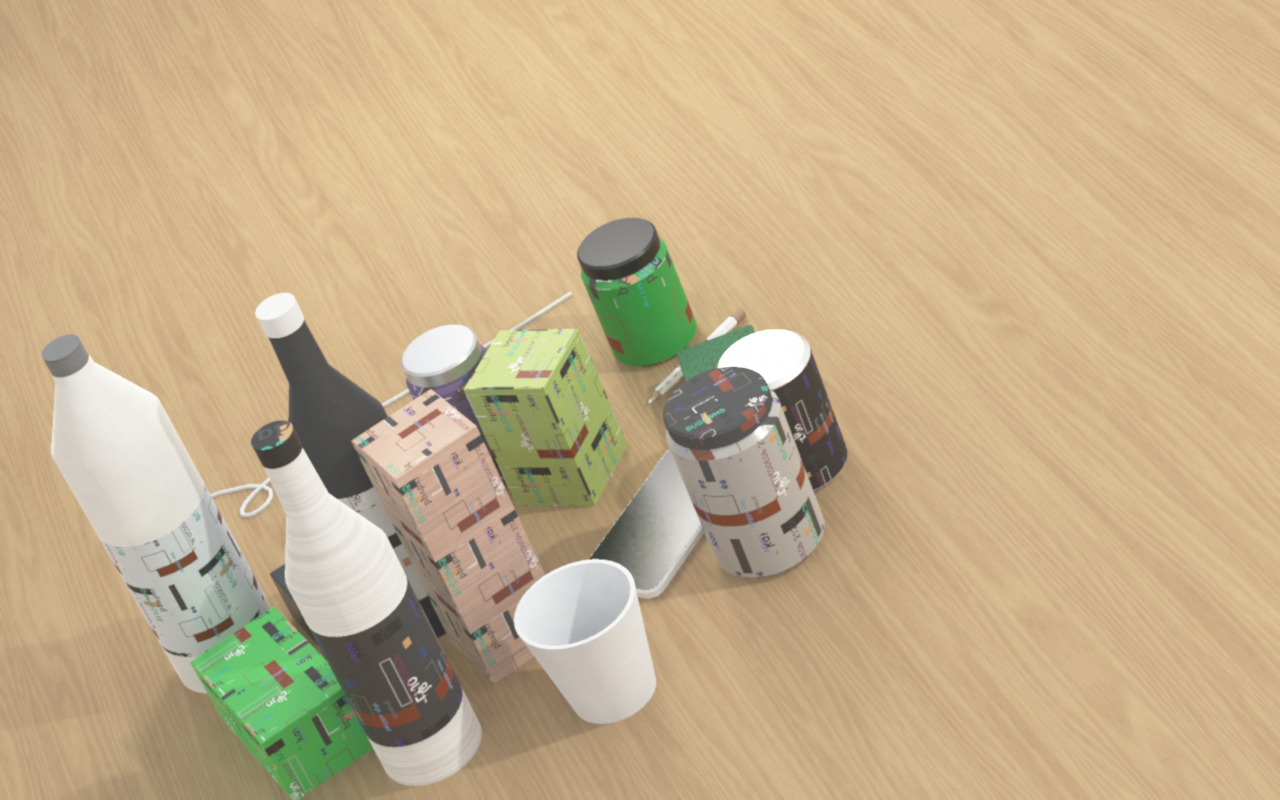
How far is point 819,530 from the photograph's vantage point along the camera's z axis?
2.11 metres

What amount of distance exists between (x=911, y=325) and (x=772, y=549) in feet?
0.96

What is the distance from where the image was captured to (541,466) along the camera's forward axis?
2.23m

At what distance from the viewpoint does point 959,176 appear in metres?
2.44

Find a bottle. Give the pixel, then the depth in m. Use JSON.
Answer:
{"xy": [149, 508], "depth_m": 2.108}

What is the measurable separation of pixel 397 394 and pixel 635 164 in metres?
0.34

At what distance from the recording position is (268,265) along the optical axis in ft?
8.84

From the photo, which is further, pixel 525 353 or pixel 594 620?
pixel 525 353

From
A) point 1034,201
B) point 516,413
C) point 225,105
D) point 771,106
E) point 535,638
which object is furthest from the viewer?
point 225,105

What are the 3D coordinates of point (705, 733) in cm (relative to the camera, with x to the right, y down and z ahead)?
(4.6, 23.2, 200.0)

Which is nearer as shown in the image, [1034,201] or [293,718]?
[293,718]

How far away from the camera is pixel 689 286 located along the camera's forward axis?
243.9 cm

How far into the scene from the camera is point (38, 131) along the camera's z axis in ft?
10.07

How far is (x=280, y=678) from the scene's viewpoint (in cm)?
209.9

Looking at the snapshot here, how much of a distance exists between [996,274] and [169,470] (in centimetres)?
68.1

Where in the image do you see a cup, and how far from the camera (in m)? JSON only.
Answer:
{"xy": [590, 638], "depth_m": 1.979}

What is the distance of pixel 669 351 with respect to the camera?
2.35 metres

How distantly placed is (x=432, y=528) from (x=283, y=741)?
190 millimetres

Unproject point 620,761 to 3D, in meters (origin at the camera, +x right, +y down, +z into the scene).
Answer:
(-0.014, 0.253, 2.006)
